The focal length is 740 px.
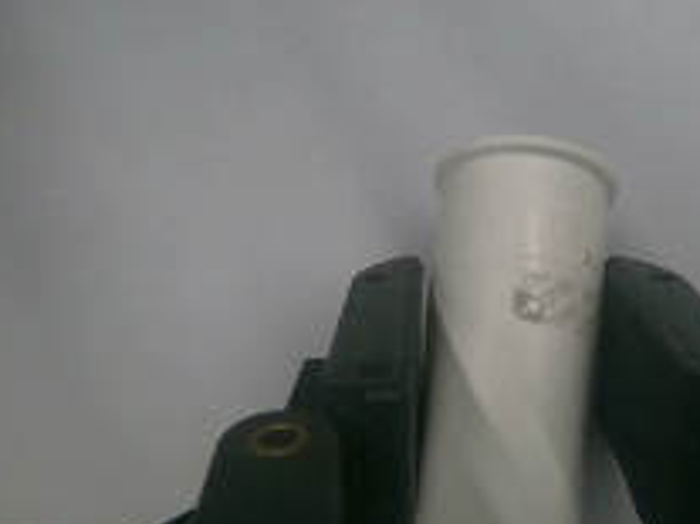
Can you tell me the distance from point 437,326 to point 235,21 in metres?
0.09

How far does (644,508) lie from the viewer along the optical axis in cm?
7.7

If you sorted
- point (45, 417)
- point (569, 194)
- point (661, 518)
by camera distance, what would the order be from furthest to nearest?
point (45, 417), point (569, 194), point (661, 518)

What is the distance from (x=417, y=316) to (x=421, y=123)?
0.06 meters

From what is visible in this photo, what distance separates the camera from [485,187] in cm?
9.8

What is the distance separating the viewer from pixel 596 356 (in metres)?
0.08

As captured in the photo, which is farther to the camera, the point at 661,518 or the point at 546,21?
the point at 546,21

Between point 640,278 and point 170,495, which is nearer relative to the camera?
point 640,278

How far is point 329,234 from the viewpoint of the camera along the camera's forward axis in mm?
124

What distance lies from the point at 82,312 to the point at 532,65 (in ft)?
0.29

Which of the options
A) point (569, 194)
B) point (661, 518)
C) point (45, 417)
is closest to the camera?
point (661, 518)

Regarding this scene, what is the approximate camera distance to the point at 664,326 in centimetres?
7.3

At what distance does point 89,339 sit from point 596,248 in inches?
3.16

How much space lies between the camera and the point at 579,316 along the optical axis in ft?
0.29

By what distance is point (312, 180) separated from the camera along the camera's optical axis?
0.421 feet

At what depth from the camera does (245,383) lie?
0.12 m

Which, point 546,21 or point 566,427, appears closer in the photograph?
point 566,427

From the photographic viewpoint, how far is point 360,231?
123mm

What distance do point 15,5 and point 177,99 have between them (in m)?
0.04

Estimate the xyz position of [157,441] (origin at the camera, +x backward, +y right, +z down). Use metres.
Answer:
(-0.114, -0.029, 0.027)

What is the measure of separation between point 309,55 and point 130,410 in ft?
0.23

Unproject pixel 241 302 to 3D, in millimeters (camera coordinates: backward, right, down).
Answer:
(-121, -17, 7)

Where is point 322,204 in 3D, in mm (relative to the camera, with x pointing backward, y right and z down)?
(-126, -4, -10)
